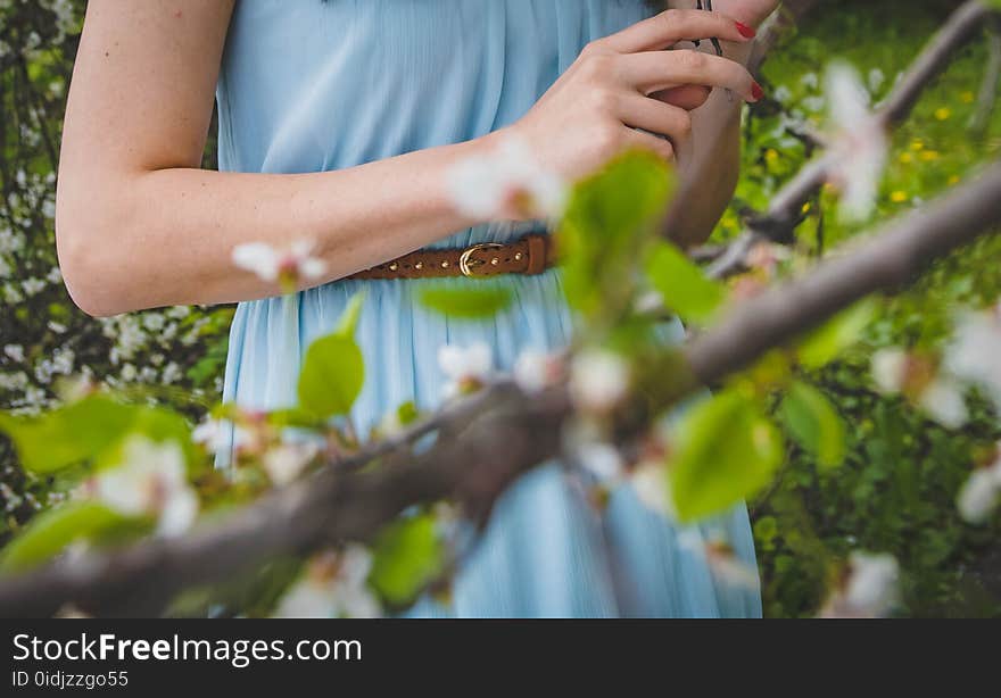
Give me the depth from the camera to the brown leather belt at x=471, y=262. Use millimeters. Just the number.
722
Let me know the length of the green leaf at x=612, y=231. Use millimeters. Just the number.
43
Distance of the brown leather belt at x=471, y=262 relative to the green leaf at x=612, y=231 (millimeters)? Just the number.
354
